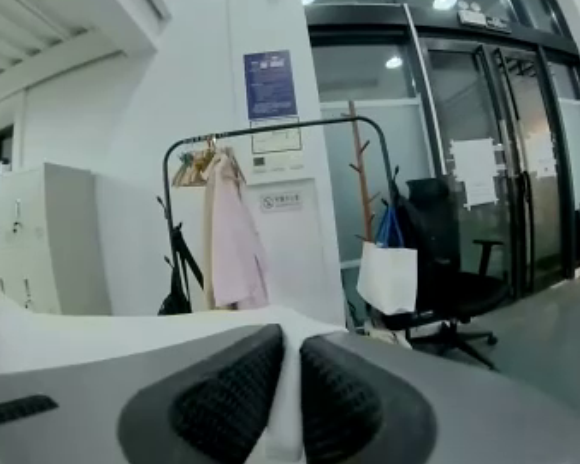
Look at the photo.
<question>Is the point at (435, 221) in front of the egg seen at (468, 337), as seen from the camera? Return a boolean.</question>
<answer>Not in view.</answer>
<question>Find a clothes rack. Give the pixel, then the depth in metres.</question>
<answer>(235, 235), 0.98 m</answer>
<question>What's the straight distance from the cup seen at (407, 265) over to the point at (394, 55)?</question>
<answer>Not in view.</answer>
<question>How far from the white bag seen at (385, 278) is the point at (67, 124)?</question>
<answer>2.33 m.</answer>
